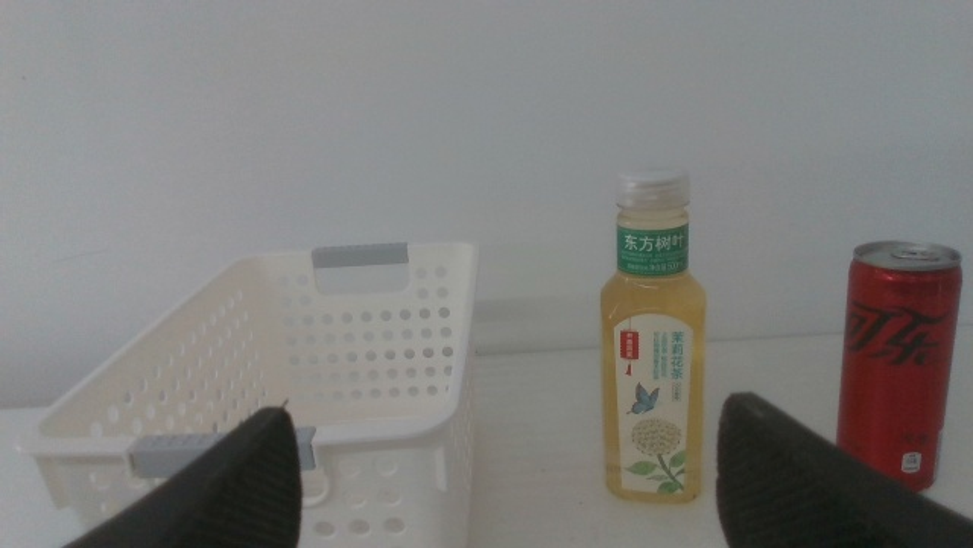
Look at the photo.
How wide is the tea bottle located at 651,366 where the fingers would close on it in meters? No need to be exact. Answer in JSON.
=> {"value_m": 0.06}
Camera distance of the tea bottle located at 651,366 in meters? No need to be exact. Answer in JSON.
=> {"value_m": 0.39}
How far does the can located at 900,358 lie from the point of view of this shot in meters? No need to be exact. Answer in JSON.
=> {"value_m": 0.38}
